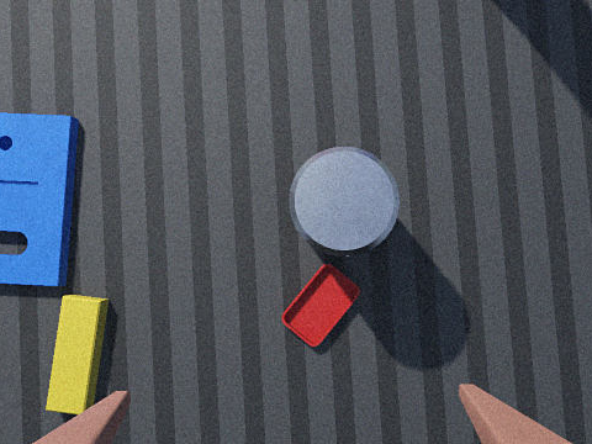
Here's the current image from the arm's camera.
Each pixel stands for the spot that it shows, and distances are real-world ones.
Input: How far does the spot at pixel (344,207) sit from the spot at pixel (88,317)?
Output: 24.5 cm
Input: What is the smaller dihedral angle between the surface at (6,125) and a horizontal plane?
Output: 0°
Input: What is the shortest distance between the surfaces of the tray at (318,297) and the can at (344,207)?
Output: 0.8 cm
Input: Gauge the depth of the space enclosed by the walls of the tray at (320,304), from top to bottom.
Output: 0.8 cm
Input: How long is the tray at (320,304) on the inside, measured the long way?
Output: 6.0 cm
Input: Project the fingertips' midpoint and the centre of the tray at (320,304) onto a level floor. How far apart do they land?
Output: 0.6 cm
